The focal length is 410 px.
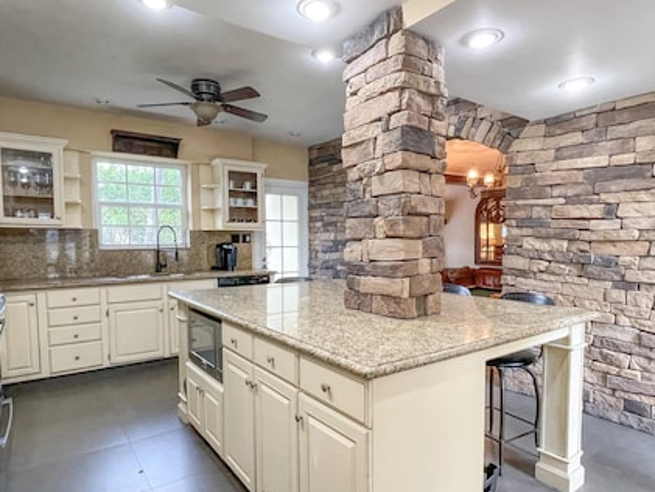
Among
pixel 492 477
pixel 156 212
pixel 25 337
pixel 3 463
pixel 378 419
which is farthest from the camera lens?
pixel 156 212

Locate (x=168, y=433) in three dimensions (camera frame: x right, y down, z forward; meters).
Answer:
(-1.04, 1.23, 2.62)

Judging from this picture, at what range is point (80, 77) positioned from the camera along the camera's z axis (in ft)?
10.8

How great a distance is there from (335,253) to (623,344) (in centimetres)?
321

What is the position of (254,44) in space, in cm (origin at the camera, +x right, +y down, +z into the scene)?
(-48, -131, 274)

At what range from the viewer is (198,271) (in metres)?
4.76

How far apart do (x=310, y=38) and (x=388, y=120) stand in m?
0.65

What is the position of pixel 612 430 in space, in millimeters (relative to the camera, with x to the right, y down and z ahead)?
(1931, 1257, 2701)

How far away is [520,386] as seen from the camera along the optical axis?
129 inches

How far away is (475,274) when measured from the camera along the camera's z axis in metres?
7.67

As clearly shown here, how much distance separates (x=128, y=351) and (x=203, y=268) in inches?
50.4

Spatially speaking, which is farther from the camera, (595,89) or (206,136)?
(206,136)

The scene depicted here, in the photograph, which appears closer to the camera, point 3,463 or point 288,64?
point 3,463

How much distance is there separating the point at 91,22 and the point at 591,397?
4135 millimetres

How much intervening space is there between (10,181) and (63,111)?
33.1 inches

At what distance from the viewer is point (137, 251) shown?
447 cm

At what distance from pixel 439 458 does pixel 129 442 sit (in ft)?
6.70

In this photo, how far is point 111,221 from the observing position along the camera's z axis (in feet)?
14.1

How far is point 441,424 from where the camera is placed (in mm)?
1388

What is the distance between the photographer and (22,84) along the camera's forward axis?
3.45m

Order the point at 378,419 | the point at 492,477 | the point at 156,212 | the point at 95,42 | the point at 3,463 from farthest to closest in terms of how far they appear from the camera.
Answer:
the point at 156,212
the point at 95,42
the point at 3,463
the point at 492,477
the point at 378,419

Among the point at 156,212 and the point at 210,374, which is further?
the point at 156,212

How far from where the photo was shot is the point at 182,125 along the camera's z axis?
15.3ft
